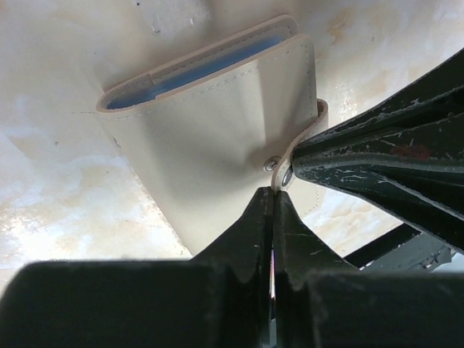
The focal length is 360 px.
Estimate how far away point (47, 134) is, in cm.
11.9
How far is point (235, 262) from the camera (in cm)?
7.6
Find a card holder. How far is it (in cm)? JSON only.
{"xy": [207, 115], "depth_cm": 12.4}
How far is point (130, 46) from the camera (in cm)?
11.5
